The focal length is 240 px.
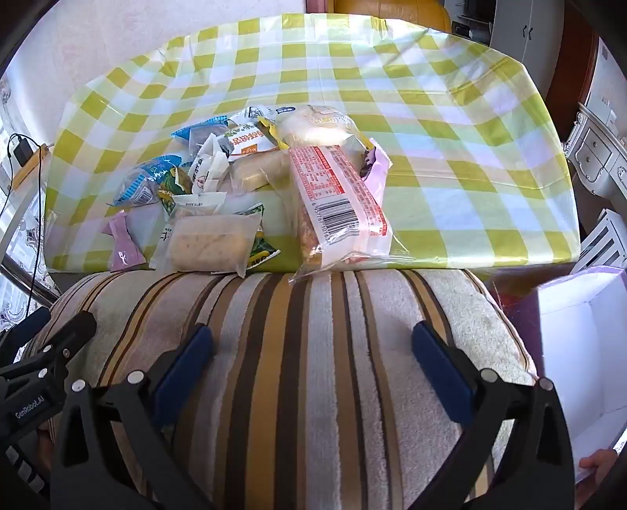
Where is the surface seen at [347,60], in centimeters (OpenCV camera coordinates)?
(8.0, -45.6, 41.3)

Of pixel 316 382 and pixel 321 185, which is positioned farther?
pixel 321 185

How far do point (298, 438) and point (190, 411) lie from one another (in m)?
0.047

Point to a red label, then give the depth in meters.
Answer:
(337, 196), 0.156 meters

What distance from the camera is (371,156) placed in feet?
0.705

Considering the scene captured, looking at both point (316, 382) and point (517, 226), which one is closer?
point (316, 382)

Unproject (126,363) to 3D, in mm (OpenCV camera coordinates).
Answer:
(-98, 55, 90)

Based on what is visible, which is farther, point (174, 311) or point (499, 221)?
point (499, 221)

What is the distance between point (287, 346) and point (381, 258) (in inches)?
3.95

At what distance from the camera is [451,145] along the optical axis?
271 mm

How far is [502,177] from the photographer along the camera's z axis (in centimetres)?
24.0

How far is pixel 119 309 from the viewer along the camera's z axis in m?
0.121

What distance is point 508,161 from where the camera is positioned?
0.842ft

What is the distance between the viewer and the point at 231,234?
158 millimetres

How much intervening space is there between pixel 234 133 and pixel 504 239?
0.302m

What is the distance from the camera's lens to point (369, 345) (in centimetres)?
10.4

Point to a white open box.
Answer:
(580, 353)

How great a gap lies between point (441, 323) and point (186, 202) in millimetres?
231

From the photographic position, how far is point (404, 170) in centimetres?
24.0
